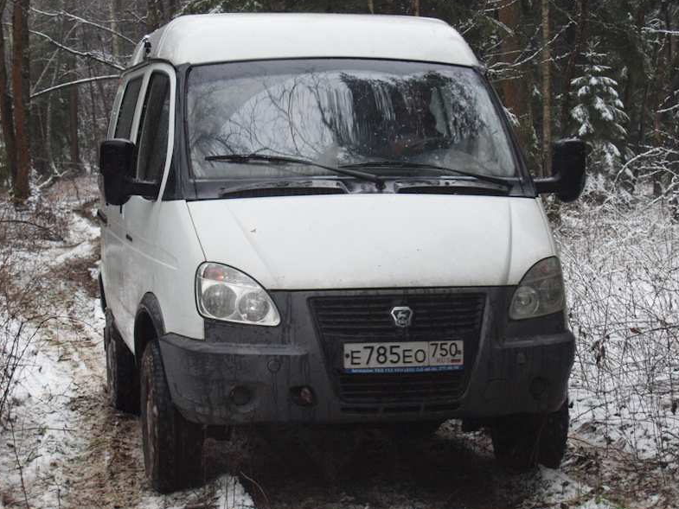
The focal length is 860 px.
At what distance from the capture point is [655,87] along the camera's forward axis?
23.9 m

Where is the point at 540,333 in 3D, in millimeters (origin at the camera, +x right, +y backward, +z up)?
(944, -4067, -370)

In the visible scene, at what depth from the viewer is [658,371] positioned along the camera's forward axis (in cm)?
574

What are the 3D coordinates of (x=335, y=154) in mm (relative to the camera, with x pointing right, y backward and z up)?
(-23, -4526, 528)

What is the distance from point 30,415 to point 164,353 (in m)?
1.98

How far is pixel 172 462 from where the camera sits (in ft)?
13.9

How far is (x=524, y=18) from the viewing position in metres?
20.1

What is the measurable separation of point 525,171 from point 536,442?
4.76ft

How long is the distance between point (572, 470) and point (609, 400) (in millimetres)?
1003

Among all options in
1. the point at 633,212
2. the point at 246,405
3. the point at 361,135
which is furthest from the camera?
the point at 633,212

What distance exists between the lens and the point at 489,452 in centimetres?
514

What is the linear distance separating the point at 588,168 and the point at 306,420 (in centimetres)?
1900

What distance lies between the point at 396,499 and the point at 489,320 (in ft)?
3.52

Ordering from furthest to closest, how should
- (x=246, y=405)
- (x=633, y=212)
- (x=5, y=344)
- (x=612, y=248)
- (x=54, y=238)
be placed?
(x=54, y=238), (x=633, y=212), (x=612, y=248), (x=5, y=344), (x=246, y=405)

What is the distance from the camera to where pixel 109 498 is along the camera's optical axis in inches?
174

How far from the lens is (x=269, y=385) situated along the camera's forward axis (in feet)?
12.5

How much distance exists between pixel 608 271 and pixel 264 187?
180 inches

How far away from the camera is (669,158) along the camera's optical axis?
23.6 metres

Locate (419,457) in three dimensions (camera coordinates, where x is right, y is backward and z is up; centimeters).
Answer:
(47, -504, -119)

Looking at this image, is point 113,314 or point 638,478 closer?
point 638,478

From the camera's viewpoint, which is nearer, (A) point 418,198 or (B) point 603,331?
(A) point 418,198

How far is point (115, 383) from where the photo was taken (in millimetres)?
5921

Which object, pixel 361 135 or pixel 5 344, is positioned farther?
pixel 5 344
